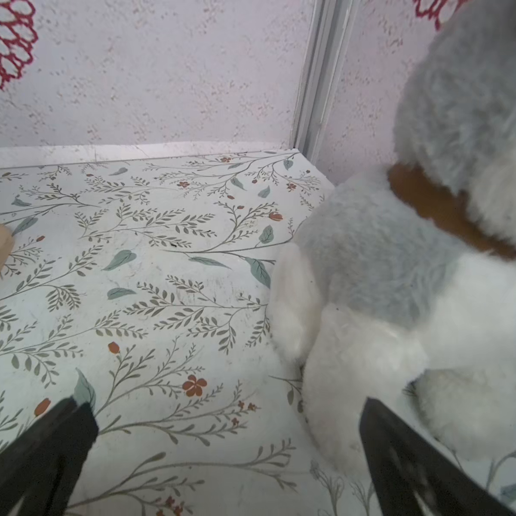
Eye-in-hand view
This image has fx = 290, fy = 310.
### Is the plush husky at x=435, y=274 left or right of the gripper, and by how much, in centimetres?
right by 8.3 centimetres

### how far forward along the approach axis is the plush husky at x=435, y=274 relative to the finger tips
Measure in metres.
approx. 0.035 metres

